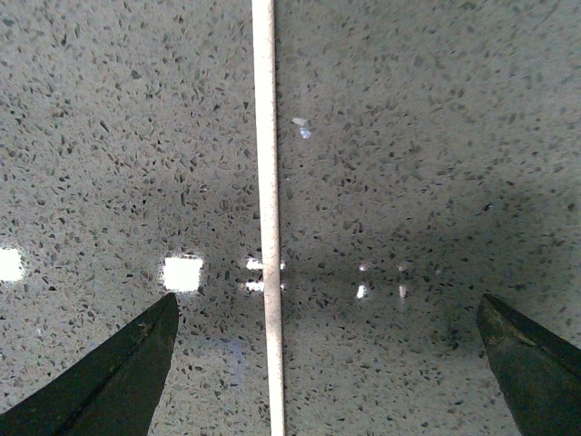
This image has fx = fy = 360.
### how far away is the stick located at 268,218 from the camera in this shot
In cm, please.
12.1 cm

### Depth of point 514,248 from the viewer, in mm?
120 mm

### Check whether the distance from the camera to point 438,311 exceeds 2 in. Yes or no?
yes

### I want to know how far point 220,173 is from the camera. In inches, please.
4.8 in

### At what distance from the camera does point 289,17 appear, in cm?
11.4 cm

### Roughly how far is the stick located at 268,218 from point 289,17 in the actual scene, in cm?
6.4 cm

